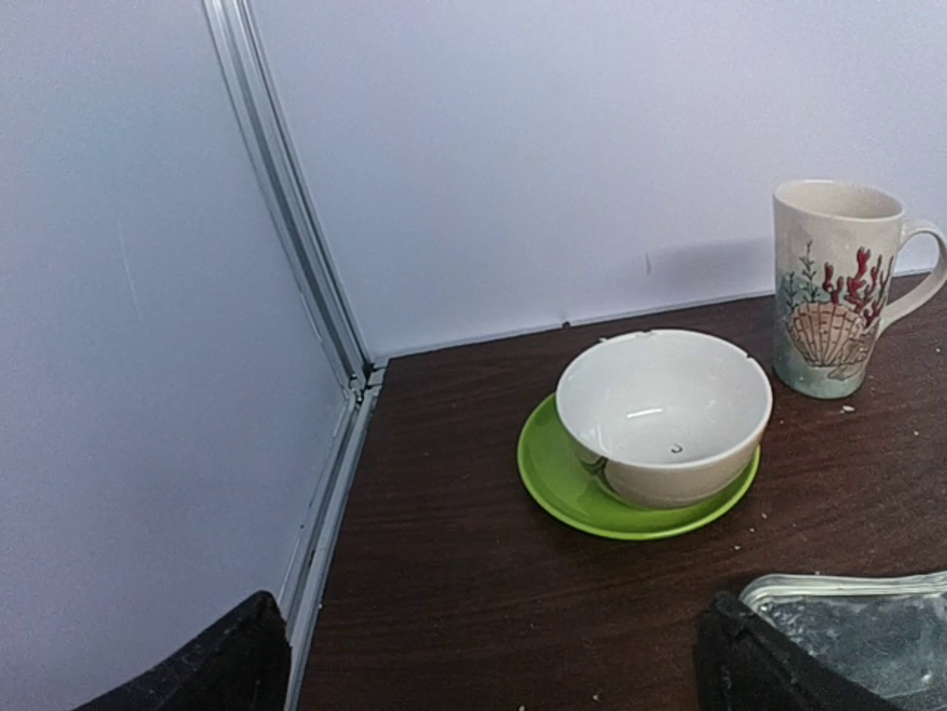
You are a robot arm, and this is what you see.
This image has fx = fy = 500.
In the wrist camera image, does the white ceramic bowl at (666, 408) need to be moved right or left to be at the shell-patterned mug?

right

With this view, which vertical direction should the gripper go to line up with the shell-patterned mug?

up

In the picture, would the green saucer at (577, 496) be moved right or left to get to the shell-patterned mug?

right

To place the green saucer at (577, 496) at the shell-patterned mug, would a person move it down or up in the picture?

up

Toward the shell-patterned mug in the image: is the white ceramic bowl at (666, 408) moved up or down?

up

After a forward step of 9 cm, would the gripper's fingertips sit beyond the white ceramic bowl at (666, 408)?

nope

